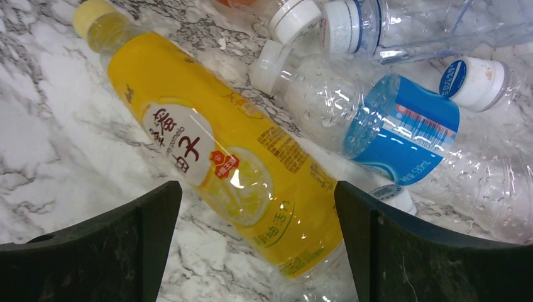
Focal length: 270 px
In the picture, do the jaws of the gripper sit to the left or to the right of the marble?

right

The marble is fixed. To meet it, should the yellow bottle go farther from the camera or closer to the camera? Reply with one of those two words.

farther

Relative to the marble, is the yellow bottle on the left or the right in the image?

right

